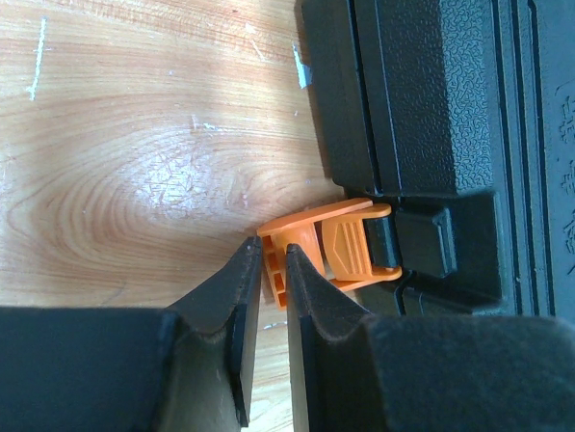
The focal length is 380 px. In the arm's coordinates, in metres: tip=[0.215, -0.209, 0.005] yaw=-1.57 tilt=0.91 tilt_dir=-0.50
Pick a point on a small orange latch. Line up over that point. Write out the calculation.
Small orange latch: at (345, 241)
Going straight down, the gripper lands at: (269, 249)
Error right in the picture ≈ 0.026 m
Error up in the picture ≈ 0.004 m
Picture right, in the arm's axes = (cos(yaw), sin(yaw)) = (cos(-1.57), sin(-1.57)) = (0.001, -1.000)
Picture up, in the arm's axes = (-sin(yaw), cos(yaw)) = (1.000, 0.001)
Move = error right * picture right + error up * picture up = 0.026 * (0.001, -1.000) + 0.004 * (1.000, 0.001) = (0.004, -0.026) m
Target = tip + move = (0.215, -0.209) + (0.004, -0.026) = (0.219, -0.235) m
Distance to move = sqrt(0.004^2 + (-0.026)^2) = 0.026 m
Lined up already (within 0.02 m)? 0.026 >= 0.02, so no
